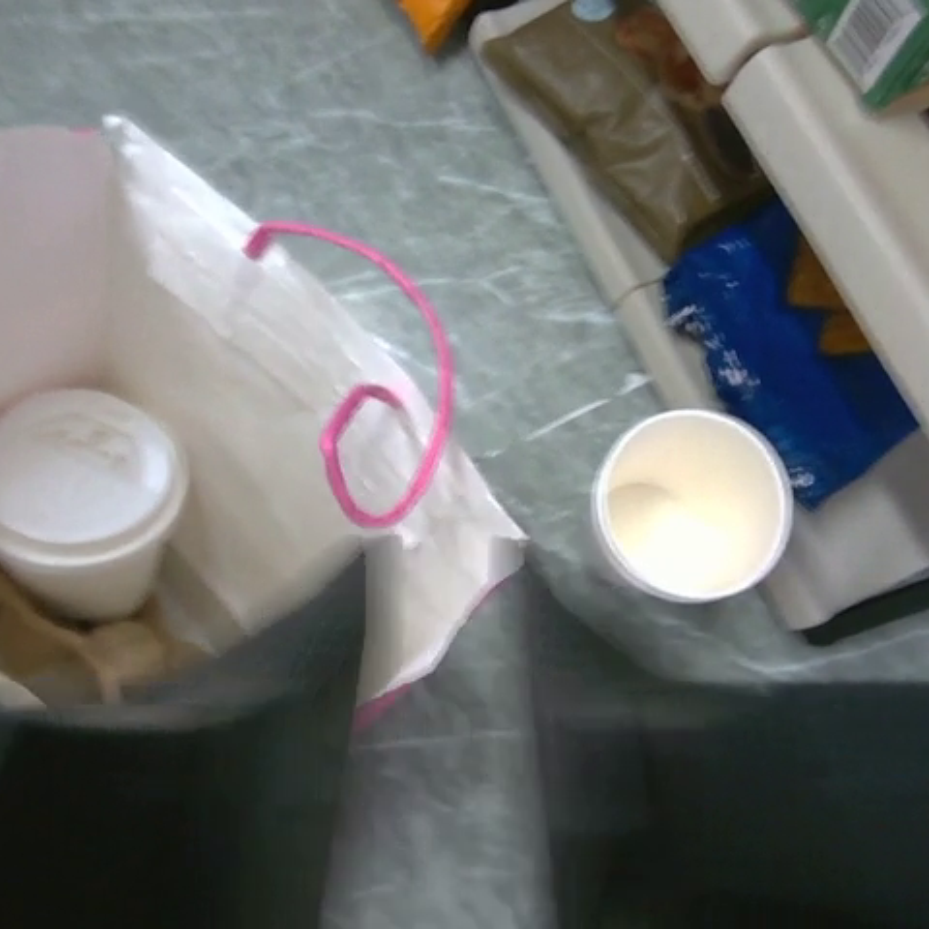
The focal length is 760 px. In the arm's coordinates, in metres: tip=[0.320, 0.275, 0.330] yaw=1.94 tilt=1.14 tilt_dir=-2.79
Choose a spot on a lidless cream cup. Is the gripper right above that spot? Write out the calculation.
Lidless cream cup: at (689, 508)
Going straight down, the gripper lands at: (451, 632)
Error right in the picture ≈ 0.111 m
Error up in the picture ≈ 0.052 m
Picture right, in the arm's axes = (cos(yaw), sin(yaw)) = (cos(1.94), sin(1.94)) = (-0.361, 0.933)
Picture up, in the arm's axes = (-sin(yaw), cos(yaw)) = (-0.933, -0.361)
Move = error right × picture right + error up × picture up = 0.111 × (-0.361, 0.933) + 0.052 × (-0.933, -0.361) = (-0.089, 0.085) m
New position = tip + move = (0.320, 0.275) + (-0.089, 0.085) = (0.231, 0.360) m
Distance to move = √((-0.089)² + 0.085²) = 0.123 m
Lined up (within 0.02 m)? 0.123 ≥ 0.02, so no
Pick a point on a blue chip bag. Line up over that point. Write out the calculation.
Blue chip bag: at (788, 341)
Going straight down, the gripper lands at: (451, 632)
Error right in the picture ≈ 0.192 m
Error up in the picture ≈ 0.161 m
Picture right, in the arm's axes = (cos(yaw), sin(yaw)) = (cos(1.94), sin(1.94)) = (-0.361, 0.933)
Picture up, in the arm's axes = (-sin(yaw), cos(yaw)) = (-0.933, -0.361)
Move = error right × picture right + error up × picture up = 0.192 × (-0.361, 0.933) + 0.161 × (-0.933, -0.361) = (-0.220, 0.121) m
New position = tip + move = (0.320, 0.275) + (-0.220, 0.121) = (0.100, 0.396) m
Distance to move = √((-0.220)² + 0.121²) = 0.251 m
Lined up to begin with (within 0.02 m)? 0.251 ≥ 0.02, so no
